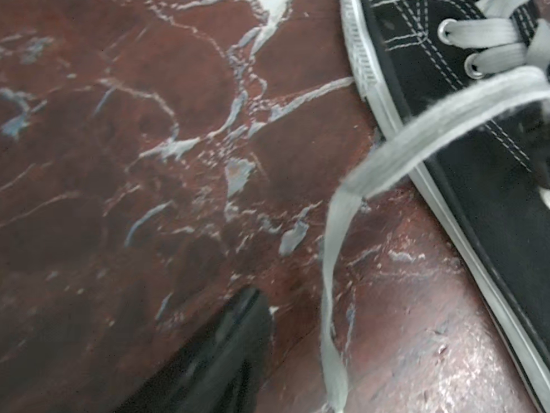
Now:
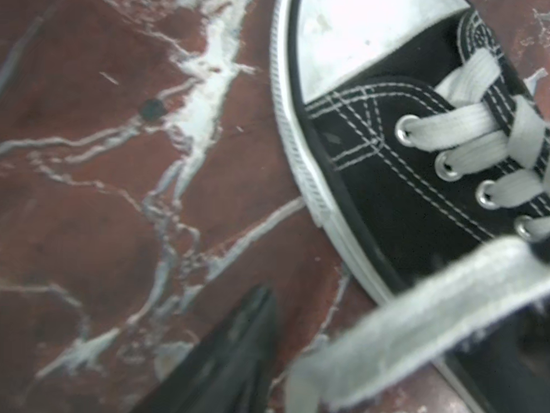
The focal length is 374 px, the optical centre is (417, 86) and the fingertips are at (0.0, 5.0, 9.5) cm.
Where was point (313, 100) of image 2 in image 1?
out of view
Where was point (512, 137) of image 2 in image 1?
[530, 48]
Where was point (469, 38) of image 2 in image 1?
out of view
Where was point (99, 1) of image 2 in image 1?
out of view
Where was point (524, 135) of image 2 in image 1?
[541, 47]
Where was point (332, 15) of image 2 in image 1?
out of view
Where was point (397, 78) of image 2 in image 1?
out of view
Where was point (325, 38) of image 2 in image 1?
out of view
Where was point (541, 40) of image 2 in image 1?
out of view
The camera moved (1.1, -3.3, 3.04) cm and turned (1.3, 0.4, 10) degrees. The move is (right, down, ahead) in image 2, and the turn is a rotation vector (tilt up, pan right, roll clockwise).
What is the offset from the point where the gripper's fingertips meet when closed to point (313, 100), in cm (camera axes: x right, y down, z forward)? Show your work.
In image 1: out of view, so can't triangulate
Depth ≈ 12.2 cm
Right of the camera = (x - centre x) × depth / focal length = (313 - 417) × 12.2 / 374 = -3.4 cm
Down from the camera = (y - centre y) × depth / focal length = (100 - 86) × 12.2 / 374 = 0.5 cm
From the fingertips = (right, down, depth) - fingertips = (-3.4, 0.5, 12.2) - (0.0, 5.0, 9.5) = (-3.4, -4.5, 2.7) cm
Would the fingertips close on that exact spot? no
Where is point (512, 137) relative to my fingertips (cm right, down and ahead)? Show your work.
In image 1: (530, 48)
Lens distortion: small
Corrected for the turn = (530, 48) rotated by (-1.3, -0.4, -10) degrees = (519, 38)
Shift in y = 38 - 137 = -99 px
Pixels from centre = 38 - 86 = -48 px
Depth = (focal length × move down - pixels from centre × move ahead) / shift = (374 × (-3.3) - (-48) × 3.04) / (-99) = (-1234.2 - (-145.92)) / (-99) = -1088.28 / (-99) = 11.0 cm
Right of the camera = (x - centre x) × depth / focal length = (512 - 417) × 11.0 / 374 = 2.8 cm
Down from the camera = (y - centre y) × depth / focal length = (137 - 86) × 11.0 / 374 = 1.5 cm
From the fingertips = (right, down, depth) - fingertips = (2.8, 1.5, 11.0) - (0.0, 5.0, 9.5) = (2.8, -3.5, 1.5) cm
Would the fingertips close on that exact spot? no
